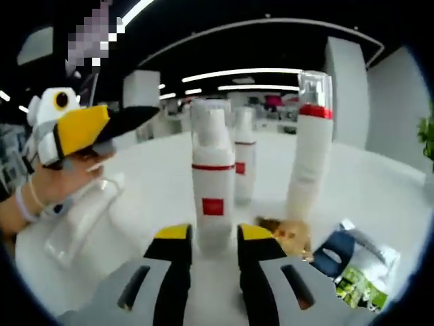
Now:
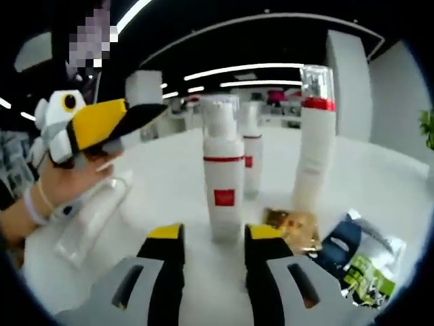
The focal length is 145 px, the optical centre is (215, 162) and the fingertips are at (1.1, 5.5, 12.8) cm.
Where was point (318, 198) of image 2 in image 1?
[312, 207]
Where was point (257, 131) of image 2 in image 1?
[251, 137]
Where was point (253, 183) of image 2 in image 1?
[245, 191]
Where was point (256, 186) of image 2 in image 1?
[249, 193]
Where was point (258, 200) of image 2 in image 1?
[251, 207]
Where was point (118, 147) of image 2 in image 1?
[109, 148]
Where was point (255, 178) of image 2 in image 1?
[247, 185]
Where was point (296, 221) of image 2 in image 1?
[288, 231]
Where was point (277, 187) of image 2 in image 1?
[270, 194]
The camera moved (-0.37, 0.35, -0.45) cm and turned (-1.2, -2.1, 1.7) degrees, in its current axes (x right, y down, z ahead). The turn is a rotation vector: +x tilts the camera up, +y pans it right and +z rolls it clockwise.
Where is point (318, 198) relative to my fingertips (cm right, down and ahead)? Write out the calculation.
In image 1: (312, 207)
Lens distortion: too large to triangulate
Estimated depth ≈ 13.7 cm
Right of the camera ≈ 12.3 cm
Down from the camera ≈ 4.3 cm
From the fingertips = (right, down, depth) − fingertips = (12.3, 4.3, 13.7) − (1.1, 5.5, 12.8) = (11.2, -1.2, 0.9) cm
Between the fingers? no
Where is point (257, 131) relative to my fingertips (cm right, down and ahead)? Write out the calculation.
In image 1: (251, 137)
Lens distortion: small
Without the rotation = (251, 137) rotated by (1.2, 2.1, -1.7) degrees = (256, 132)
Parallax in x = 256 − 257 = -1 px, too small to triangulate
Estimated depth ≈ 15.9 cm
Right of the camera ≈ 4.8 cm
Down from the camera ≈ -3.6 cm
From the fingertips = (right, down, depth) − fingertips = (4.8, -3.6, 15.9) − (1.1, 5.5, 12.8) = (3.7, -9.1, 3.1) cm
Between the fingers? no
